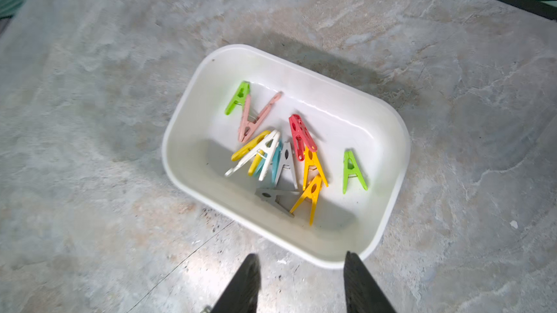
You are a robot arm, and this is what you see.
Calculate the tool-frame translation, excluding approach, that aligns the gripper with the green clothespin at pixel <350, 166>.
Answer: The sideways and vertical offset from the gripper's axis to the green clothespin at pixel <350, 166> is 6.6 cm to the right and 6.1 cm down.
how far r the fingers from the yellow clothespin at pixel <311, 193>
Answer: Approximately 17.3 cm.
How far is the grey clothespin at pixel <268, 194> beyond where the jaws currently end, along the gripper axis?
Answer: Close to 15.5 cm.
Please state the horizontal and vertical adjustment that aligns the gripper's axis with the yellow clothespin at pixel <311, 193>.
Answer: The gripper should go 1.7 cm to the right and 8.4 cm down.
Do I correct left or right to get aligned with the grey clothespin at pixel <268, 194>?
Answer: The grey clothespin at pixel <268, 194>? left.
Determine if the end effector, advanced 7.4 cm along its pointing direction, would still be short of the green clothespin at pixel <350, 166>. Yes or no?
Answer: yes
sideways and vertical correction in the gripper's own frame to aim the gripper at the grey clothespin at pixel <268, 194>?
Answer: To line the gripper up with the grey clothespin at pixel <268, 194> in its own frame, it should move 3.7 cm to the left and 9.0 cm down.
